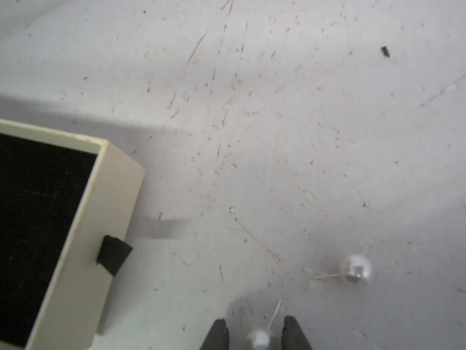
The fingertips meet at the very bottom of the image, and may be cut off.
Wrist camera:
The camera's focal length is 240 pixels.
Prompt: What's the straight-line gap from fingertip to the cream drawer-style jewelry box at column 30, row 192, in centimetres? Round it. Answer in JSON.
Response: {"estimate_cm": 11}

